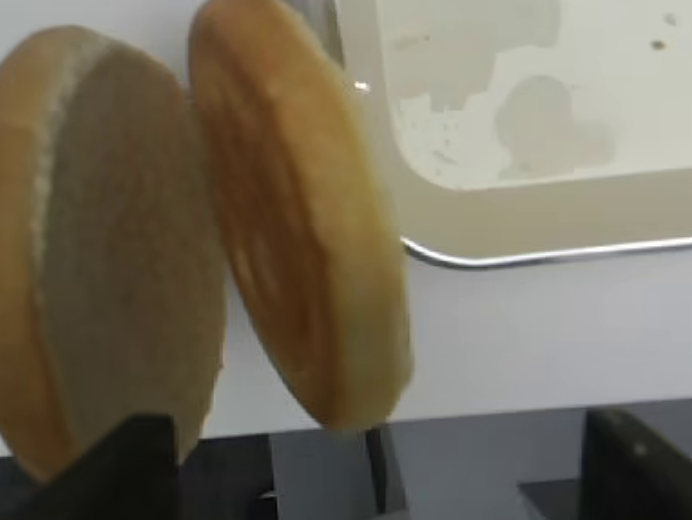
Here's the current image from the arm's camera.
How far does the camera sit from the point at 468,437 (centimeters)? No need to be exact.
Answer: 54 cm
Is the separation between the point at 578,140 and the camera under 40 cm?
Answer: Yep
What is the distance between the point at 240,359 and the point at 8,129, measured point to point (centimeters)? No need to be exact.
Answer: 12 cm
